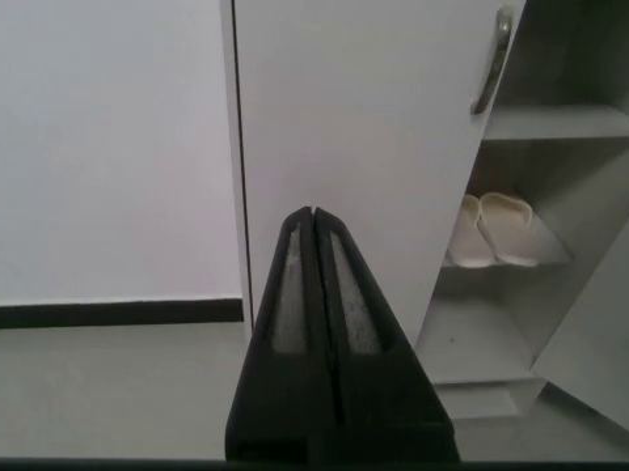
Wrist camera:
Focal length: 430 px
Prompt: i need the depth for the cream slippers at pixel <501, 229>
Use m. Leave out the unit.
Response: 0.662

Prompt: Judging from the image, how far is the surface at <68, 289> from the grey floor at pixel <57, 391> (m)? Leave out the unit.
Response: 0.194

Prompt: I want to know how far the surface at <585, 327> is from the camera. Use m. Leave out the unit.
Response: 0.623

Prompt: Which is nearest the camera out of the grey floor at pixel <57, 391> and the surface at <615, 88>?
Response: surface at <615, 88>

Prompt: Can you tell how far the surface at <68, 289> is from the camera (m)? Leave out the unit.
Response: 0.815

